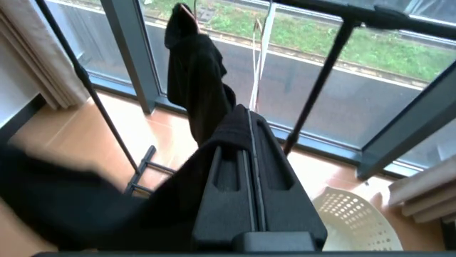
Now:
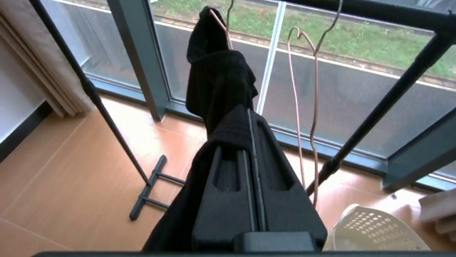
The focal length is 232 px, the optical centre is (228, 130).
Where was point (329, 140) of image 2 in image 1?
[309, 133]
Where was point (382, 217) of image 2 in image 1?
[351, 199]
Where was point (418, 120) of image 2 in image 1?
[385, 111]
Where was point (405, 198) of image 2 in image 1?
[376, 185]
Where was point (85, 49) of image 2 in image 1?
[79, 45]
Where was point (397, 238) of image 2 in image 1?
[365, 218]
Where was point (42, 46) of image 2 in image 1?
[37, 40]
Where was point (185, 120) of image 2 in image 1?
[173, 113]
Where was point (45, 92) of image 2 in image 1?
[40, 85]
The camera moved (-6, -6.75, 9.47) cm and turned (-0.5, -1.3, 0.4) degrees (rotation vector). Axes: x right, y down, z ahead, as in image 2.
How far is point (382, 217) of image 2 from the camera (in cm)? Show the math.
In image 1: (351, 199)
Lens distortion: small
With the camera's turn undone = (351, 199) rotated by (0.5, 1.3, -0.4) degrees = (358, 197)
Disparity in x = 358 - 382 = -24 px
Pixels from centre = 358 - 228 = 130 px
Depth = (focal length * move right - pixels from centre * move ahead) / disparity = (232 * (-6) - 130 * 9.47) / (-24) = (-1392 - 1231.1) / (-24) = -2623.1 / (-24) = 109.3 cm
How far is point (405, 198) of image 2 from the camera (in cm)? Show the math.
In image 1: (376, 185)
Lens distortion: small
With the camera's turn undone = (376, 185) rotated by (0.5, 1.3, -0.4) degrees = (384, 183)
Disparity in x = 384 - 405 = -21 px
Pixels from centre = 384 - 228 = 156 px
Depth = (focal length * move right - pixels from centre * move ahead) / disparity = (232 * (-6) - 156 * 9.47) / (-21) = (-1392 - 1477.32) / (-21) = -2869.32 / (-21) = 136.6 cm
